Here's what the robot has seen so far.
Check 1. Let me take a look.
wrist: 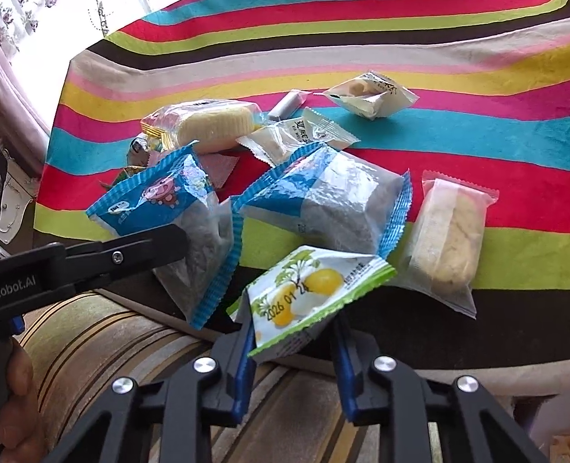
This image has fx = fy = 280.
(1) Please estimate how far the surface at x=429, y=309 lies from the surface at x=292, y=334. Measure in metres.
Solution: 0.084 metres
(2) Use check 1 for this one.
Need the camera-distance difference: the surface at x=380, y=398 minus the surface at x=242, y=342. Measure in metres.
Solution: -0.026 metres
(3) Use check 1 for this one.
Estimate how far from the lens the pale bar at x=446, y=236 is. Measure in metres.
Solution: 0.129 metres
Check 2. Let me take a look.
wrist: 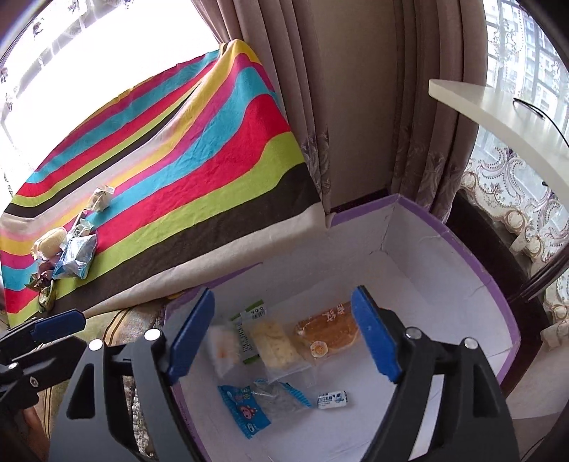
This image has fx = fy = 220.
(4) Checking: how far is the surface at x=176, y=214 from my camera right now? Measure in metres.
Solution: 0.243 metres
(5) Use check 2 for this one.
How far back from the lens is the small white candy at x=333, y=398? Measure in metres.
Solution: 0.199 metres
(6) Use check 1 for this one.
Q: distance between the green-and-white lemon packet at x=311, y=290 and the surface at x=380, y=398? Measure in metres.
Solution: 0.046 metres
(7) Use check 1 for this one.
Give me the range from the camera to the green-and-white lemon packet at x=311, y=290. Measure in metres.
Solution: 0.098 metres
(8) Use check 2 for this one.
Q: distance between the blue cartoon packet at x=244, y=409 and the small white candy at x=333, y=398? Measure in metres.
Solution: 0.104 metres
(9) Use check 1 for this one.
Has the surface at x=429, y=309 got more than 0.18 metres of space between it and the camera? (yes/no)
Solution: no
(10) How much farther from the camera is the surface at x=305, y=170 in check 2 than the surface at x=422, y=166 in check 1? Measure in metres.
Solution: 0.034 metres
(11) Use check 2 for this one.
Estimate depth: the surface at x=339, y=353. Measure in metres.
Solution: 0.236 metres
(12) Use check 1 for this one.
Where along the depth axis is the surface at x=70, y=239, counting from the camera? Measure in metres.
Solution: 0.275 metres
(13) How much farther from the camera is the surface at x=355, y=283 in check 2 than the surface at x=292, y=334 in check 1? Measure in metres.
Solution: 0.211 metres
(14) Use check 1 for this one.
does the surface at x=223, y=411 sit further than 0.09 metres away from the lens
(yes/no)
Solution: no
